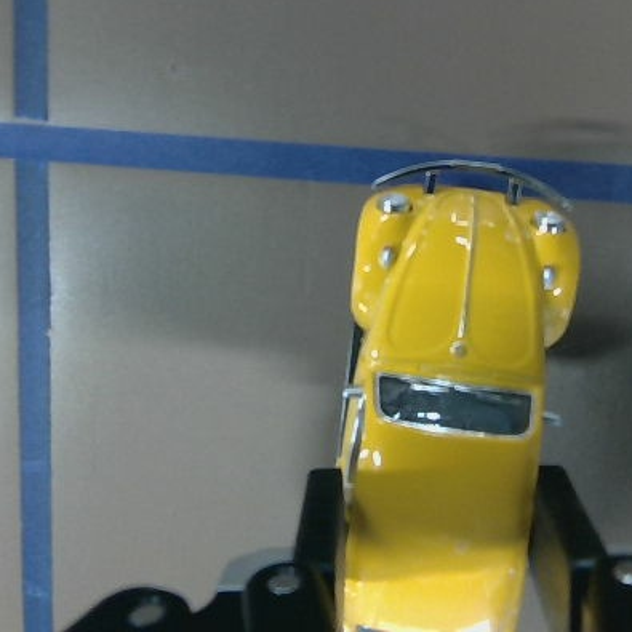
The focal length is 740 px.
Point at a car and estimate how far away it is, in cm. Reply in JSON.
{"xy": [464, 264], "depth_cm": 14.8}
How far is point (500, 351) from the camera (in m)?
0.14
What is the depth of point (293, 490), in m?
0.22
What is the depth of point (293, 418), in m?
0.22
